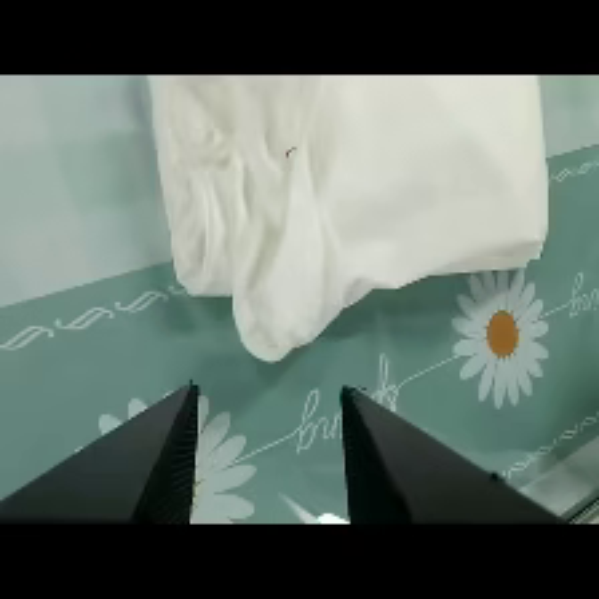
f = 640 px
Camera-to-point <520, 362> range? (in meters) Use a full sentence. The range from the camera to point <520, 362> is 0.549 m.
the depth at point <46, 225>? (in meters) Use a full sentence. The depth of point <46, 225> is 0.344 m.
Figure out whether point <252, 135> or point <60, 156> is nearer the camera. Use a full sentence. Point <60, 156> and point <252, 135> differ in depth, and the closer of them is point <60, 156>.
